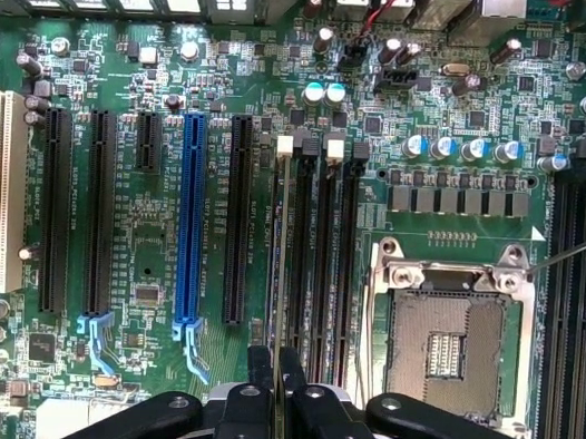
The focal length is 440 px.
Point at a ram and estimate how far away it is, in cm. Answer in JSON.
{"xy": [274, 298], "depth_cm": 19.6}
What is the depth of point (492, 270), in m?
0.190
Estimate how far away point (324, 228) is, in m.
0.193
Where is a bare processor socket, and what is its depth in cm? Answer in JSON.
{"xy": [450, 342], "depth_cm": 19.5}
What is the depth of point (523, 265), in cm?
19.4
